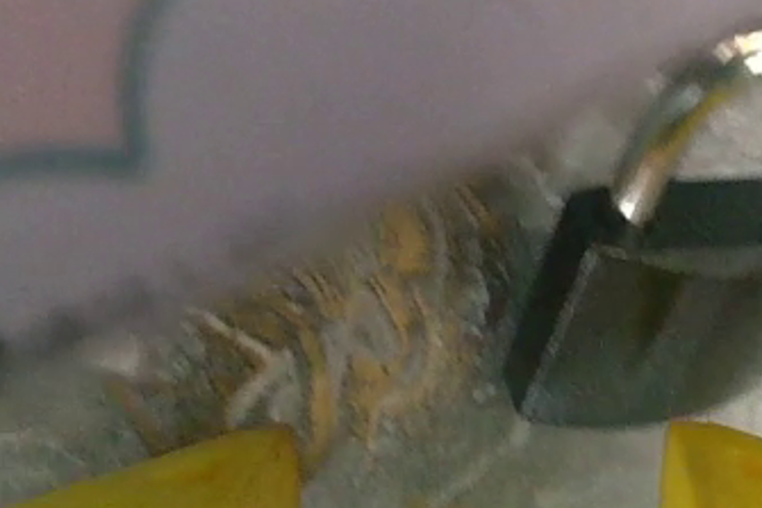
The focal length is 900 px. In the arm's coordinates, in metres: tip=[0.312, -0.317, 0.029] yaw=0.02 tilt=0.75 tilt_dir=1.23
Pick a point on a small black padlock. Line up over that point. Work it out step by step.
Small black padlock: at (681, 306)
Going straight down, the gripper lands at: (449, 466)
Offset right in the image ≈ 0.016 m
Offset up in the image ≈ 0.017 m
Image right, in the arm's axes = (cos(yaw), sin(yaw)) = (cos(0.02), sin(0.02)) = (1.000, 0.020)
Image up, in the arm's axes = (-sin(yaw), cos(yaw)) = (-0.020, 1.000)
Move = offset right × image right + offset up × image up = 0.016 × (1.000, 0.020) + 0.017 × (-0.020, 1.000) = (0.016, 0.017) m
Target = tip + move = (0.312, -0.317) + (0.016, 0.017) = (0.328, -0.300) m
Length of the move = √(0.016² + 0.017²) = 0.023 m
Lined up already (within 0.02 m)? 0.023 ≥ 0.02, so no
